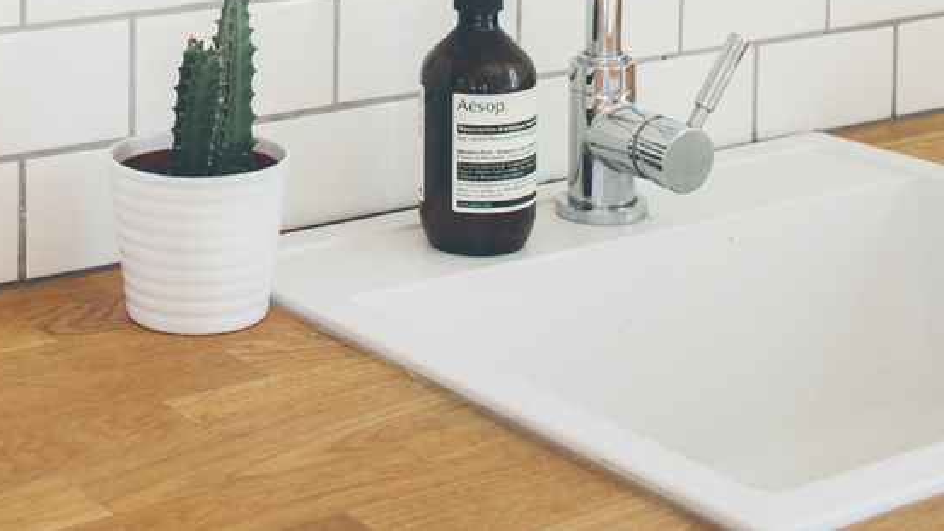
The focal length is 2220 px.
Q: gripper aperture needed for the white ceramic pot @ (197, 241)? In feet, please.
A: I'd say 0.3 feet.
